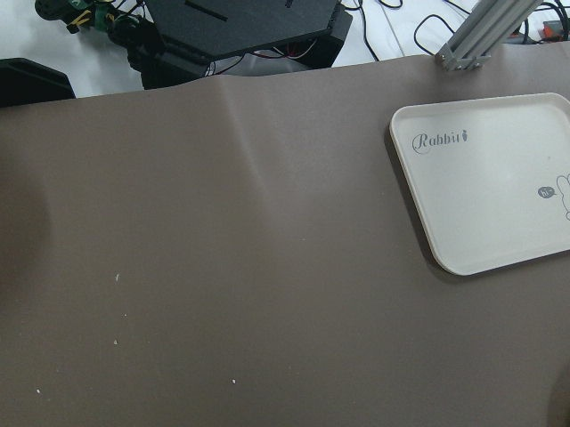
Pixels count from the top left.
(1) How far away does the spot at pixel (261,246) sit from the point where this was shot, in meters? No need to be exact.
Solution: 0.44 m
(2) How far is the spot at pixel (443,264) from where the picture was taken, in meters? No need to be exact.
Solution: 0.47 m
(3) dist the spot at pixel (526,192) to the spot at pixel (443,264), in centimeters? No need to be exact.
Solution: 18 cm
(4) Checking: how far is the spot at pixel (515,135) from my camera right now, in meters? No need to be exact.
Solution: 0.57 m
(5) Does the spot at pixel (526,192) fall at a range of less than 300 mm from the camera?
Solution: no
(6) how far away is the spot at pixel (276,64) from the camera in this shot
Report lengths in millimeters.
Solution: 646 mm
